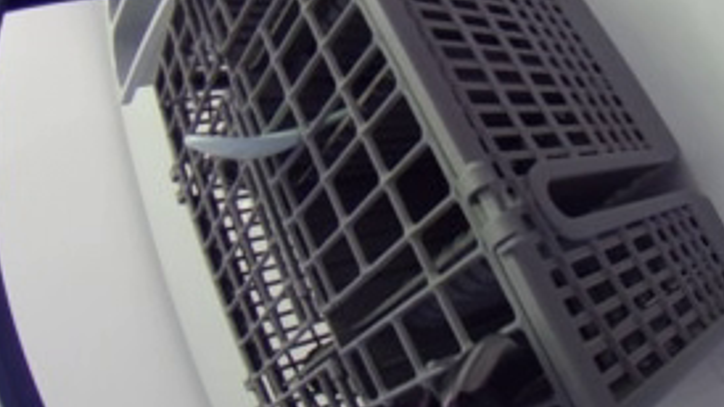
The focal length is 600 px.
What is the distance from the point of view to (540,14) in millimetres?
188

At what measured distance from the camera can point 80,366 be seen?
0.611 m

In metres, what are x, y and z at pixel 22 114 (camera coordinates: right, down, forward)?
(-0.465, -0.125, 0.717)

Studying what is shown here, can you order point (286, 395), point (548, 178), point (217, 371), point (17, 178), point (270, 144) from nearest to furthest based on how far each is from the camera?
point (548, 178)
point (270, 144)
point (286, 395)
point (217, 371)
point (17, 178)

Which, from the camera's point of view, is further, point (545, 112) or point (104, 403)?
point (104, 403)

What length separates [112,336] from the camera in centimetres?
64.8

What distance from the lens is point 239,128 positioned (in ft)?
0.659

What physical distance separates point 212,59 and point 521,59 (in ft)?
0.378

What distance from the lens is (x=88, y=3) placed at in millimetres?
849

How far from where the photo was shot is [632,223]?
149mm

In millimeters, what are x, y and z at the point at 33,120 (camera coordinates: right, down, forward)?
(-449, -118, 720)

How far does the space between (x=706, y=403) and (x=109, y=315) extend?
0.638 metres

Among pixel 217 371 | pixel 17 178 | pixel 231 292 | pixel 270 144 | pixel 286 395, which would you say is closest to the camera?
pixel 270 144

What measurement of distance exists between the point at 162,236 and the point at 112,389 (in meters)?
0.185

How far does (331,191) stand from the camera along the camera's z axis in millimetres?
157

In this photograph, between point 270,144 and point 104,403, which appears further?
point 104,403

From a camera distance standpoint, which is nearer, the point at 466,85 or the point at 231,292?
the point at 466,85

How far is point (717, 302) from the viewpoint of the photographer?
15.6 cm

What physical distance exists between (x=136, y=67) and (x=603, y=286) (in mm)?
485

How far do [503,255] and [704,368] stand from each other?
0.138 metres

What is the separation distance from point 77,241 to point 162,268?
0.116 metres

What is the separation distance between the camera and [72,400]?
58.7 centimetres

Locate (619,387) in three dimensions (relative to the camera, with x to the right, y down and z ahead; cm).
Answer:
(5.3, 3.8, 11.3)
